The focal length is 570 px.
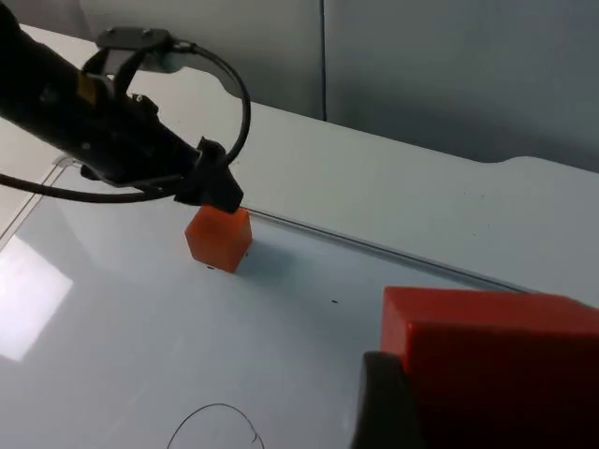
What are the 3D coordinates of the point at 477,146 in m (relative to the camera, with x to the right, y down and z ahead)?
(0.230, -0.122, 0.737)

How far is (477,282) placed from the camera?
1.908ft

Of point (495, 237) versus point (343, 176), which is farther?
point (343, 176)

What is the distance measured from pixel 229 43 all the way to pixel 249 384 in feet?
1.55

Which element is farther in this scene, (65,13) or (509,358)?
(65,13)

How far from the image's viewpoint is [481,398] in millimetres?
105

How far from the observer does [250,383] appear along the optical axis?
20.95 inches

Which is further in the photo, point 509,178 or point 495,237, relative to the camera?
point 509,178

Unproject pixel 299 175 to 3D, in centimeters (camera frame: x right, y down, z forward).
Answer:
(0.2, -7.8, 67.5)

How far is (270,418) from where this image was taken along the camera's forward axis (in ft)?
1.68

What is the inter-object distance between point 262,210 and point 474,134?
0.957 feet

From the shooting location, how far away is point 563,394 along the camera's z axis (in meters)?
0.10

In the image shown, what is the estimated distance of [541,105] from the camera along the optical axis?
650 millimetres

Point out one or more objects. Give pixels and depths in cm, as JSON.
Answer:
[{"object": "orange cube", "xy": [218, 238], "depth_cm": 55.9}, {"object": "red cube", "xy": [491, 360], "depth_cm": 10.3}]

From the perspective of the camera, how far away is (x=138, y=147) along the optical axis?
41.6 cm

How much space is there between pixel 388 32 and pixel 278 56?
0.17 metres

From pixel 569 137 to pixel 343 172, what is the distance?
26.6 centimetres

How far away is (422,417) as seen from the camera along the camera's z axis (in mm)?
107
